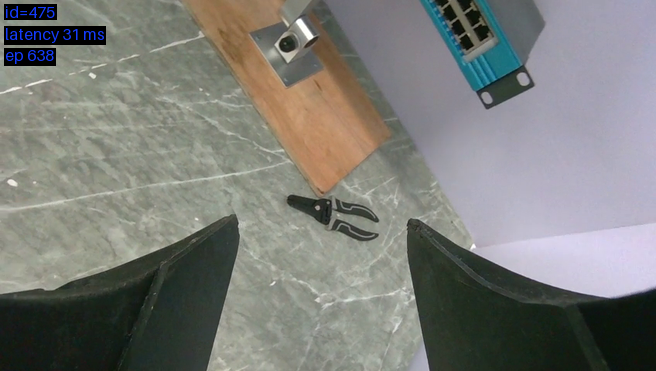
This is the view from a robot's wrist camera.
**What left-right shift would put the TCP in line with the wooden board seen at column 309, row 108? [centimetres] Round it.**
left by 4

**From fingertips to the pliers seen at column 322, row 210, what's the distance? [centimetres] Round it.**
37

